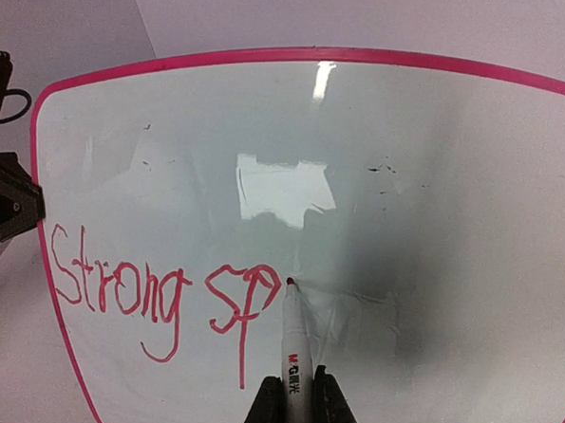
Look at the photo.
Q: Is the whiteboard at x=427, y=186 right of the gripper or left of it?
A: Right.
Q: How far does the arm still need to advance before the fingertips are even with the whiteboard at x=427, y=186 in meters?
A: 0.058 m.
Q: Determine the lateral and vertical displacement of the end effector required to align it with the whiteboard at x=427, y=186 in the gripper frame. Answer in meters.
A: 0.051 m right, then 0.045 m up.
